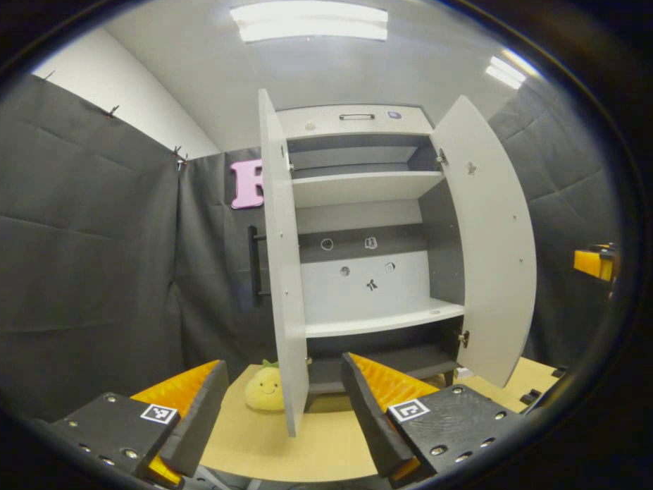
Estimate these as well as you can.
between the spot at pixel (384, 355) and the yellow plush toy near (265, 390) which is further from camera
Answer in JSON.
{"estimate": "spot at pixel (384, 355)"}
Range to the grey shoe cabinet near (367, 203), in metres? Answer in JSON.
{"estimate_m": 0.906}
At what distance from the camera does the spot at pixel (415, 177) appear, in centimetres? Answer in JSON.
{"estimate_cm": 63.7}
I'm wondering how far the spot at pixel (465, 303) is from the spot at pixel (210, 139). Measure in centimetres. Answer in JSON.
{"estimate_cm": 289.6}
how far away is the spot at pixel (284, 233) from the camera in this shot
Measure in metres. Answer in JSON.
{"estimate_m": 0.412}
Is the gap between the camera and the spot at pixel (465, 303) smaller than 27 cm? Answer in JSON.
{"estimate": false}
